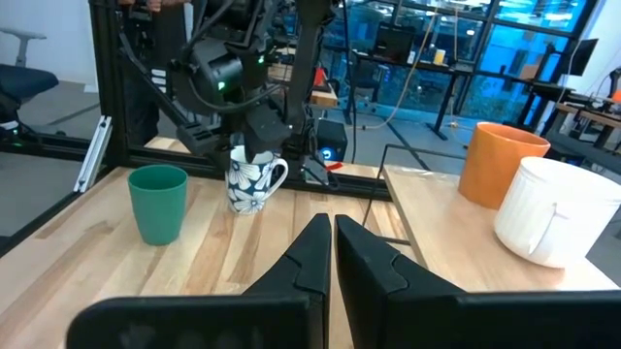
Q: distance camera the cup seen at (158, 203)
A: 1.4 feet.
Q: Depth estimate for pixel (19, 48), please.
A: 9.3 feet.
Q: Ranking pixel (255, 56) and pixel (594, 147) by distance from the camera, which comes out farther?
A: Pixel (594, 147).
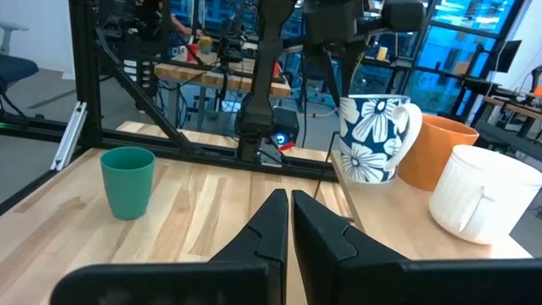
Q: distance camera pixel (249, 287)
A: 0.1 feet.
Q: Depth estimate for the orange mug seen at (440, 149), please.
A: 1.3 feet.
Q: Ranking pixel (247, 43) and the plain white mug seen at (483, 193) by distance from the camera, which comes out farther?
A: Pixel (247, 43).
